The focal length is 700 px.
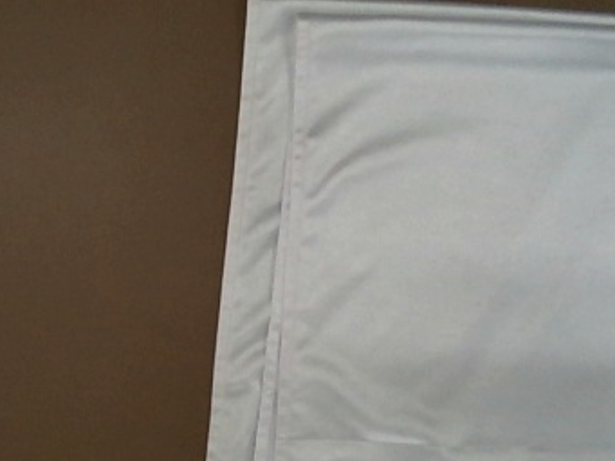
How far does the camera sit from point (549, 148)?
603mm

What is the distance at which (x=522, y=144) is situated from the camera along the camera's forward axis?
602 mm

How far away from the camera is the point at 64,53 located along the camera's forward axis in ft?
1.878

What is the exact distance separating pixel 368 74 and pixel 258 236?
0.530 feet

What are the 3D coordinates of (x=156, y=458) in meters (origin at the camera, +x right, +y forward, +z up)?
(-0.130, 0.589, -0.197)

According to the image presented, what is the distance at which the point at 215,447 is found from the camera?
1.936ft

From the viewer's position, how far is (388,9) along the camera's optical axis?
0.589 metres

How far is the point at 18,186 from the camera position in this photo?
1.879 ft

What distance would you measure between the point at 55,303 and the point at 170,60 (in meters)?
0.230

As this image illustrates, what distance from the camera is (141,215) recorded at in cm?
58.2

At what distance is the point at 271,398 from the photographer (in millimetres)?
592

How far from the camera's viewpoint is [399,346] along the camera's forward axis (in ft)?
1.967

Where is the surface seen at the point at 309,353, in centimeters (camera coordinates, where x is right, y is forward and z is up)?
(0.1, 59.3, -10.4)

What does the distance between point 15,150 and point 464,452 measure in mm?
459

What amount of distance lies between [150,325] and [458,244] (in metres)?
0.267

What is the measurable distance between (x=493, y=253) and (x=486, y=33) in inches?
7.09

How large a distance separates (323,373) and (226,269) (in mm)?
120

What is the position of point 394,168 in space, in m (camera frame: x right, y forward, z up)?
(0.070, 0.594, 0.051)
